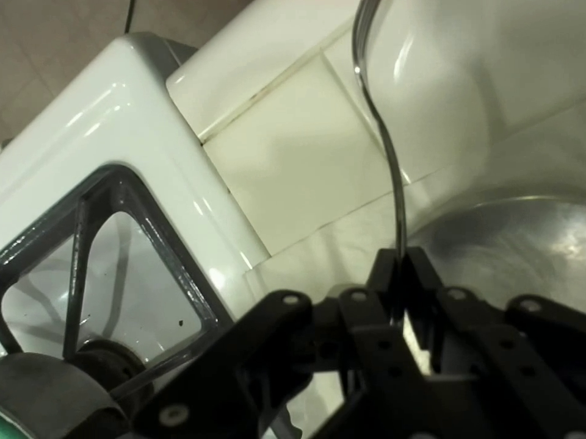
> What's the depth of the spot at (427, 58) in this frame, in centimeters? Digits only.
20
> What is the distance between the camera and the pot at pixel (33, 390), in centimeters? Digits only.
24
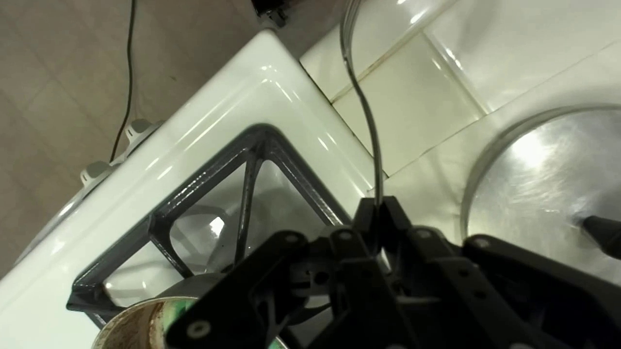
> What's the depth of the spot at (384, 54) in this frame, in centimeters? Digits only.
26
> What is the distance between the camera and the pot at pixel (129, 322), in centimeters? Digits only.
28
